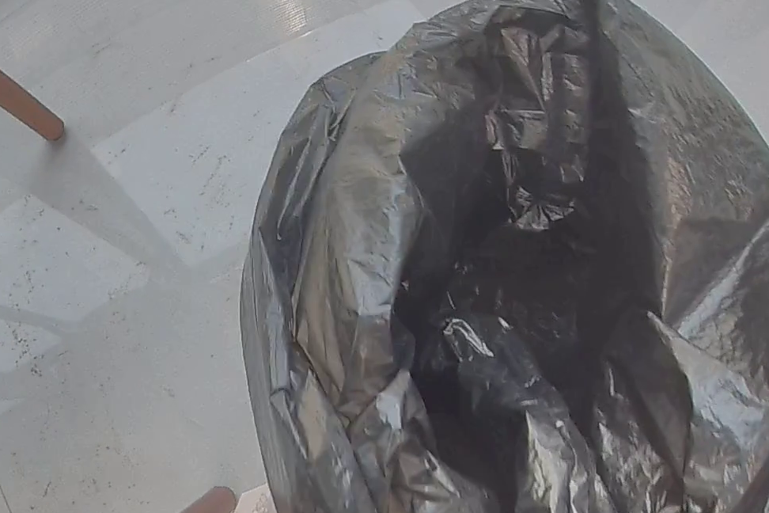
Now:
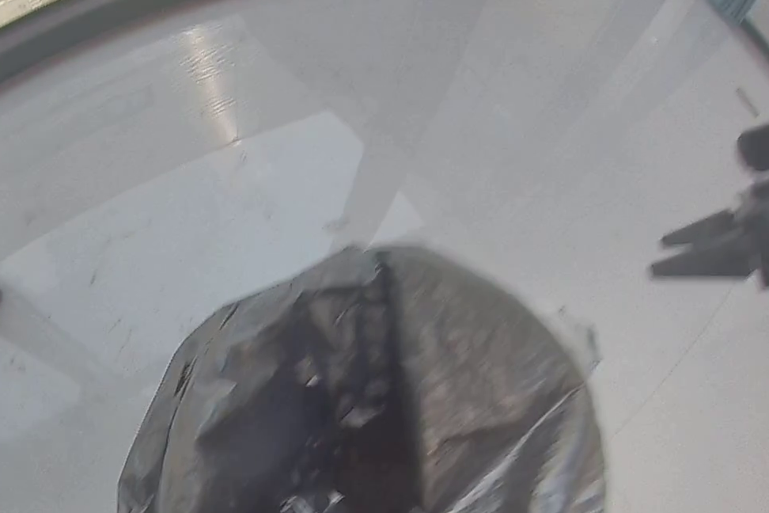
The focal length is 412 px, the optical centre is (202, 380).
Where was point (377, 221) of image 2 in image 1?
hidden
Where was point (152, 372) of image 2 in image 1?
[247, 205]
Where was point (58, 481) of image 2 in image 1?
[135, 332]
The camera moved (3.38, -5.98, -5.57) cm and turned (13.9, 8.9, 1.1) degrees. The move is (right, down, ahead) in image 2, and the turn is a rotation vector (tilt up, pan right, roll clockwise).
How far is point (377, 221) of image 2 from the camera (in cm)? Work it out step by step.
Same point in image 1: hidden, so can't triangulate
Estimated depth ≈ 45.7 cm
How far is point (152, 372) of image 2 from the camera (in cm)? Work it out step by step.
Same point in image 1: (247, 205)
Lens distortion: too large to triangulate
Estimated depth ≈ 44.1 cm
